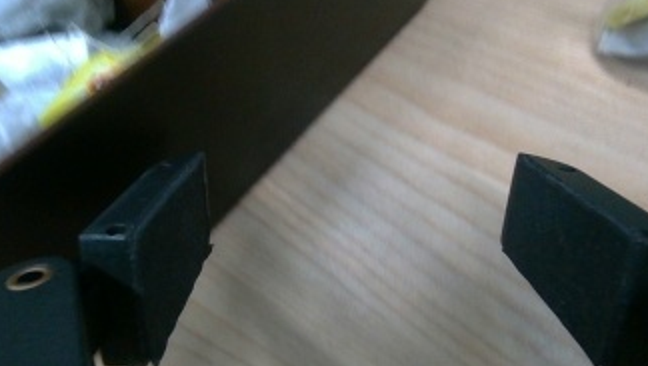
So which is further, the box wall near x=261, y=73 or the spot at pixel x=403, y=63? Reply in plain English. The spot at pixel x=403, y=63 is the farther one.
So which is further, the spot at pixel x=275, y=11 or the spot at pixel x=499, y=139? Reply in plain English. The spot at pixel x=499, y=139 is the farther one.
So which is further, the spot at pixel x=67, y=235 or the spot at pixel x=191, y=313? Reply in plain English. The spot at pixel x=191, y=313 is the farther one.
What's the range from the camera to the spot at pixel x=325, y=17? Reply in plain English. It's about 0.122 m away.
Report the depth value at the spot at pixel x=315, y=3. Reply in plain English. Depth: 0.115 m.
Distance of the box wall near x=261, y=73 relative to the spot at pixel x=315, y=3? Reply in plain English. They're about 0.025 m apart.
